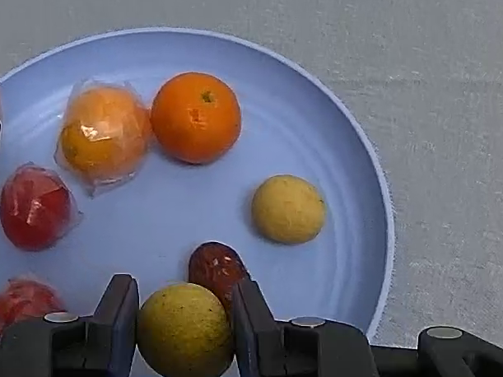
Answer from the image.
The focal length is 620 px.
In distance from the camera, the yellow fruit seen at (184,335) compared with the orange seen at (193,112) is closer.
the on-screen vertical direction for getting the yellow fruit seen at (184,335) to the orange seen at (193,112) is up
